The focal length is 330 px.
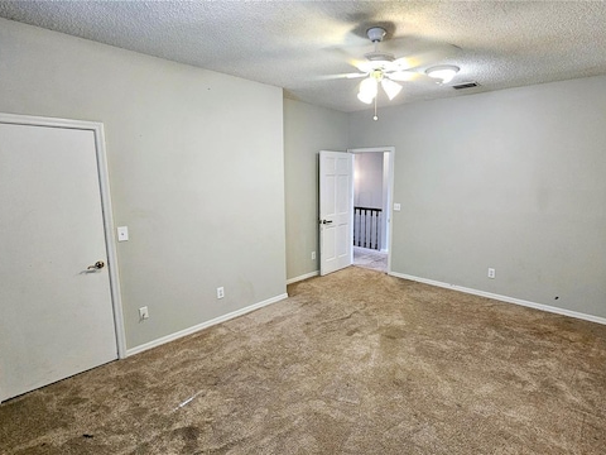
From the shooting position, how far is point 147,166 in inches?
126

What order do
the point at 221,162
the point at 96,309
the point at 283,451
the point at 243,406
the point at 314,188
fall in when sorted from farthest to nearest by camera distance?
the point at 314,188 → the point at 221,162 → the point at 96,309 → the point at 243,406 → the point at 283,451

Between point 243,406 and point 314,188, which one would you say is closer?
point 243,406

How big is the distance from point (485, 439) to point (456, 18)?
2.77 m

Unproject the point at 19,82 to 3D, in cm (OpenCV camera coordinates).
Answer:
(-200, -104, 256)

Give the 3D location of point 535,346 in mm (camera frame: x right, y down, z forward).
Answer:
(2306, 1177, 3005)

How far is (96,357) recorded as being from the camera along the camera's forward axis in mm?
3072

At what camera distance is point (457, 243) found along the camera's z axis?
4.55 meters

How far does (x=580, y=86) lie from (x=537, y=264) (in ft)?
6.87

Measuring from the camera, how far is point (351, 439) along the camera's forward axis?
2.08m

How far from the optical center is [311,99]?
4.70m

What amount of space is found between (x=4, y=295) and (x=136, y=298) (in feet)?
2.97

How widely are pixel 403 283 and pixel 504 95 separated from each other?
2.92 metres

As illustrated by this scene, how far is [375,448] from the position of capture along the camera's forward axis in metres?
1.99

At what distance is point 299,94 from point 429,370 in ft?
12.0

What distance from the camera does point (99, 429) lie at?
2.34 m

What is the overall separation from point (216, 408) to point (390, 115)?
4548 mm

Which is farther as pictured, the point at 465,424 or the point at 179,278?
the point at 179,278

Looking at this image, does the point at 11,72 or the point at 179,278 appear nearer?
the point at 11,72

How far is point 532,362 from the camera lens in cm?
277

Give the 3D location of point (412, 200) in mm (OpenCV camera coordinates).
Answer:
(1745, -429, 5004)

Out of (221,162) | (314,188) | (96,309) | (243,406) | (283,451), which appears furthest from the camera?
(314,188)

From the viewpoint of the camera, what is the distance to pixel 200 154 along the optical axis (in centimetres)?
353
